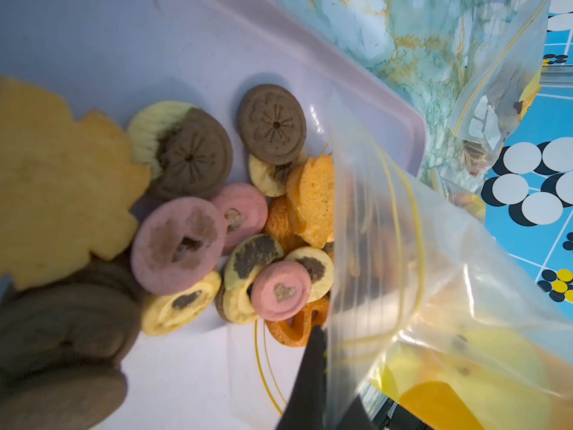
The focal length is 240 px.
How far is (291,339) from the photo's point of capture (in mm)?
138

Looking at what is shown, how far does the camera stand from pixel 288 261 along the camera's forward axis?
0.388ft

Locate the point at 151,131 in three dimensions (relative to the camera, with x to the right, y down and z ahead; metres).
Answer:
(-0.042, -0.025, 0.082)

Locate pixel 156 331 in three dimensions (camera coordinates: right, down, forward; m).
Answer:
(-0.046, 0.039, 0.097)

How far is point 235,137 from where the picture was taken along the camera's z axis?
0.348 feet

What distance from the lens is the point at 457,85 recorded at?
25.1 centimetres

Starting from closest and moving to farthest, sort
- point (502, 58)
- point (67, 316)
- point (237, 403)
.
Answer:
point (67, 316), point (237, 403), point (502, 58)

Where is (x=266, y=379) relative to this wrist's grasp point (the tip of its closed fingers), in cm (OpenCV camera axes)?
(-2.6, 6.4, 8.5)

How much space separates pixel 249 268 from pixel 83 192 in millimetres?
63

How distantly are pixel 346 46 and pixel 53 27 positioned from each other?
121 millimetres

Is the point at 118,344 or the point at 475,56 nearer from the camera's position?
the point at 118,344

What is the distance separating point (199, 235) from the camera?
0.089 metres

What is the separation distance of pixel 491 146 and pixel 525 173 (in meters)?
0.450

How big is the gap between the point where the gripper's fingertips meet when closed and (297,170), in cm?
7.0

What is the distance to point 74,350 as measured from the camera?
0.243 feet

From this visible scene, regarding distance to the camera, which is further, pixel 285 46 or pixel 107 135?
pixel 285 46

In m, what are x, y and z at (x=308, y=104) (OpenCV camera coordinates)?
(0.012, -0.055, 0.125)

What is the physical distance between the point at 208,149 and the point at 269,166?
3.0 cm

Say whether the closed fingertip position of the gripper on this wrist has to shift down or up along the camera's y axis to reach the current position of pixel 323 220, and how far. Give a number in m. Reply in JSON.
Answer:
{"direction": "up", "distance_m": 0.043}

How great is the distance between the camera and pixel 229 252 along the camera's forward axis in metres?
0.113

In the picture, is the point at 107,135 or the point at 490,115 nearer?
the point at 107,135

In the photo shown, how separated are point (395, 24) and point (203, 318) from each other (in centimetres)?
20.4

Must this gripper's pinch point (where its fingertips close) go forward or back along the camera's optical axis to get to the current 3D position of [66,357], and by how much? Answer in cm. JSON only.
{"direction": "back", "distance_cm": 2.3}

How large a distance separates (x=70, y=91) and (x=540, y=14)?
439 mm

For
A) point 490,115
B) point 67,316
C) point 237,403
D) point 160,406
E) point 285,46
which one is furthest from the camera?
point 490,115

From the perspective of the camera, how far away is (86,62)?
74 mm

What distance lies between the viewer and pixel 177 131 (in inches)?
3.32
